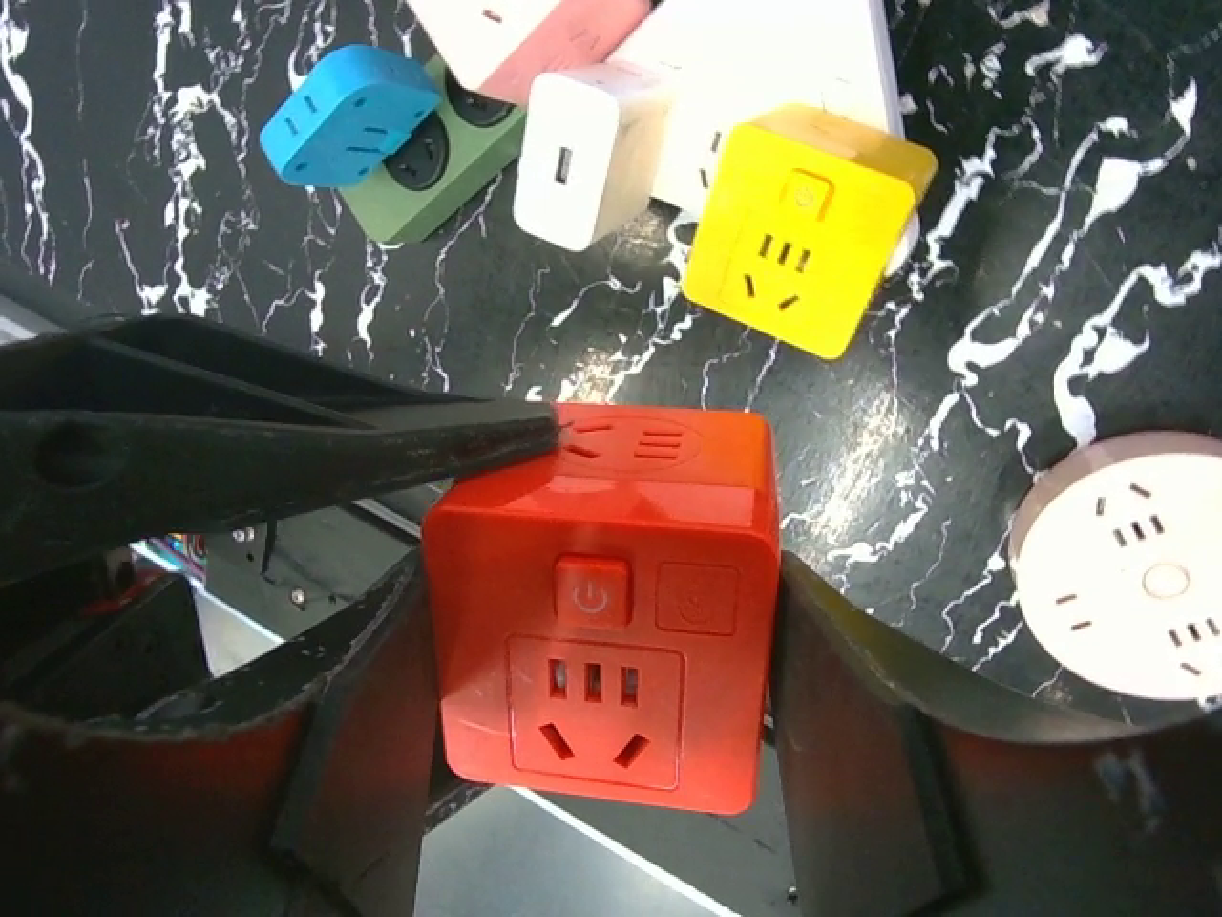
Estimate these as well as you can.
[request] Compute the depth of the red cube plug in camera coordinates. (Unit: inches) Reply in plain English.
[reply] In camera coordinates, the red cube plug has a depth of 4.6in.
[request] Not the length, the width: how wide is the yellow cube (inches)? Reply in plain English.
[reply] Side to side, the width of the yellow cube is about 2.3in.
[request] Could you check which is nearer to the camera, the yellow cube or the white adapter at (1114,539)? Reply in plain English.
[reply] Between the yellow cube and the white adapter at (1114,539), the lens is nearest to the yellow cube.
